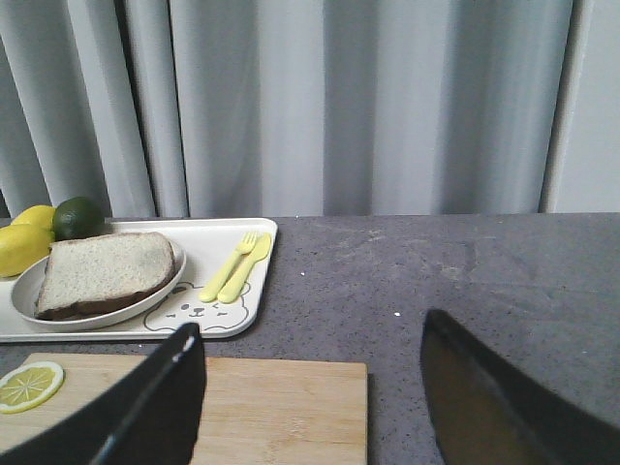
To centre the lemon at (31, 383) in the photo, should the lemon be slid left or right, as seen from the camera? right
Of the gripper's right or left sides in the wrist camera view, which one has the lemon? left
